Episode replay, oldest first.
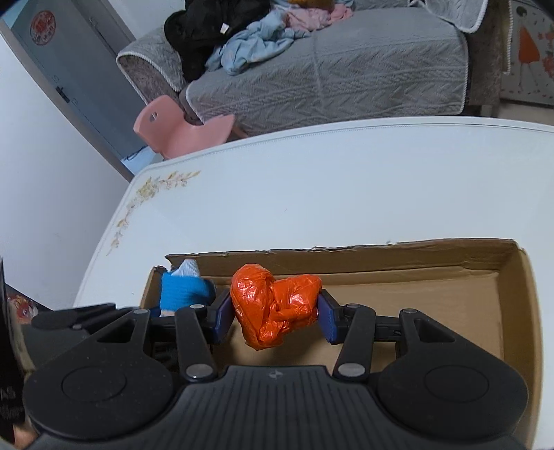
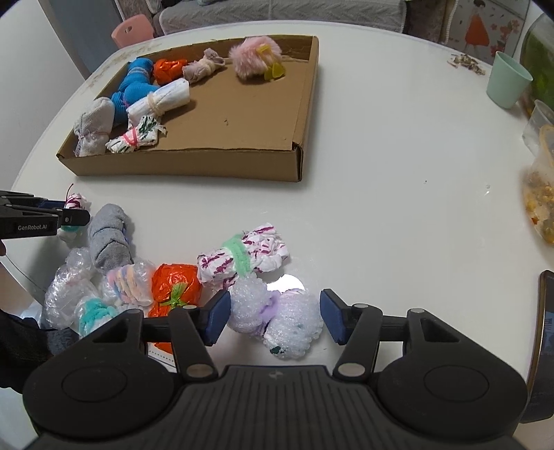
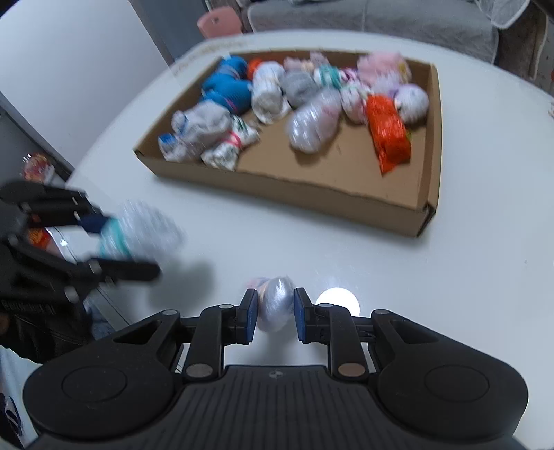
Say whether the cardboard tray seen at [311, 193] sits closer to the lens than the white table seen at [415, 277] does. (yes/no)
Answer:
No.
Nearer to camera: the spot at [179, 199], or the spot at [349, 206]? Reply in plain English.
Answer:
The nearer to the camera, of the spot at [179, 199] and the spot at [349, 206], is the spot at [349, 206].
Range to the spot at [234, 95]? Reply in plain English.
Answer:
The distance from the camera to the spot at [234, 95] is 26.1 centimeters.
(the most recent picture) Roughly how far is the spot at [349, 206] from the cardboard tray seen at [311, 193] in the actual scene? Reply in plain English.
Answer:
The distance of the spot at [349, 206] from the cardboard tray seen at [311, 193] is about 2.8 centimeters.
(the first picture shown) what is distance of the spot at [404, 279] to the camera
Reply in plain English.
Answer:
The distance between the lens and the spot at [404, 279] is 18.1 centimeters.
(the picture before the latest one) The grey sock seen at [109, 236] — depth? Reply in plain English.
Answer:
The camera sees the grey sock seen at [109, 236] at a depth of 18.0 centimeters.
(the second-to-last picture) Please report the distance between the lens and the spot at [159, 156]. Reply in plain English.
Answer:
The distance between the camera and the spot at [159, 156] comes out to 20.2 centimeters.
